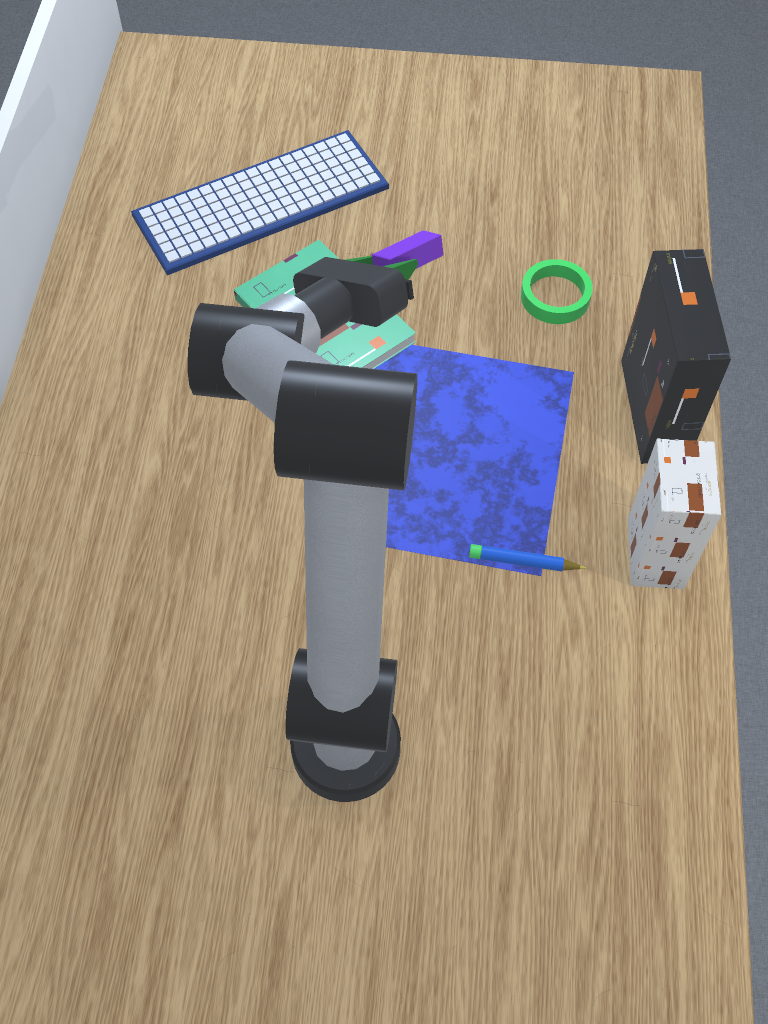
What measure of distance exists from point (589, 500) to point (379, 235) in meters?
0.521

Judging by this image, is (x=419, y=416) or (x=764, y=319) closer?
(x=419, y=416)

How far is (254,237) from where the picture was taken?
1.701 metres

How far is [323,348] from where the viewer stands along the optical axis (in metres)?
1.586

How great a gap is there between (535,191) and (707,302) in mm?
477

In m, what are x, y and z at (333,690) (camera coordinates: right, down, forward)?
(-0.048, 0.170, 1.126)

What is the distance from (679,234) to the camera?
1.720 m

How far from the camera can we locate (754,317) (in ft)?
8.462

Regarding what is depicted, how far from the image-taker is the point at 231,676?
53.94 inches

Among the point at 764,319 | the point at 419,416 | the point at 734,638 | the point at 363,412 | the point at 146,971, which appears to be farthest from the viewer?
the point at 764,319

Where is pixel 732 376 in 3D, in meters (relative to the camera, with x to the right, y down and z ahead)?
(0.738, -0.287, 2.498)

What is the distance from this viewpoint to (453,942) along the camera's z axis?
4.011 feet

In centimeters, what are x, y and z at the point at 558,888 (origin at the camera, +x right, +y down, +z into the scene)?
(18.5, 39.9, 125.1)

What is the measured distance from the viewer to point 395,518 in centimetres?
147.7

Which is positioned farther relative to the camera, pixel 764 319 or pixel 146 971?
pixel 764 319

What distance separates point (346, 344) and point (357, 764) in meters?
0.592

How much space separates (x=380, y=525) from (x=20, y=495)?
0.684m

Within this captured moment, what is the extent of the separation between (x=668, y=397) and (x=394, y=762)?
0.532 meters

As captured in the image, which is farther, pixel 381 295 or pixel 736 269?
pixel 736 269

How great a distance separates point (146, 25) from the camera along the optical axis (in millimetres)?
3060

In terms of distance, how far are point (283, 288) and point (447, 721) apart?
65.8 centimetres

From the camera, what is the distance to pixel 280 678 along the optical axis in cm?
136.9

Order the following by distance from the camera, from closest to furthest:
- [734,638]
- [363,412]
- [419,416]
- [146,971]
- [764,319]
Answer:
[363,412] → [146,971] → [419,416] → [734,638] → [764,319]
